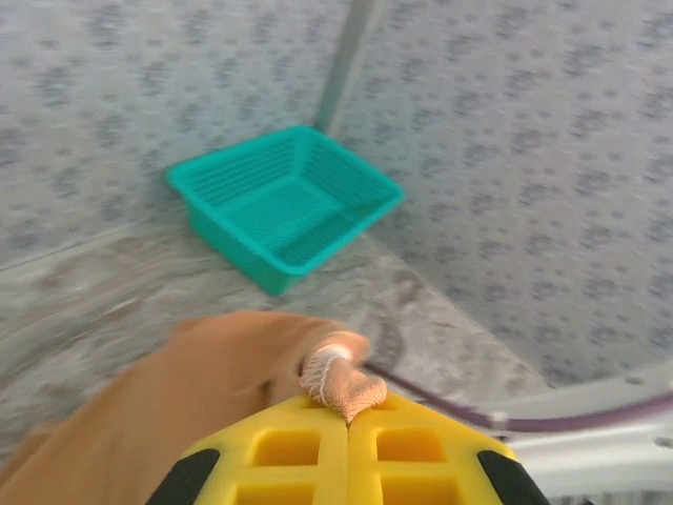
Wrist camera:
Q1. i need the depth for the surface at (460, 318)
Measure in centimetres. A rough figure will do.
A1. 74 cm.

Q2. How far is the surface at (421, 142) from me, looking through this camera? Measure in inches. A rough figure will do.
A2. The surface at (421, 142) sits about 30 in away.

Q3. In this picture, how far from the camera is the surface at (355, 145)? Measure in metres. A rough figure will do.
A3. Looks like 0.85 m.

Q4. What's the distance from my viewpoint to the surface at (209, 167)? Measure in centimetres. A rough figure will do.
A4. About 65 cm from the camera.

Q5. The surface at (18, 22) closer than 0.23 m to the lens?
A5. Nope

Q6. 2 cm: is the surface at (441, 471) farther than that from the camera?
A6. Yep

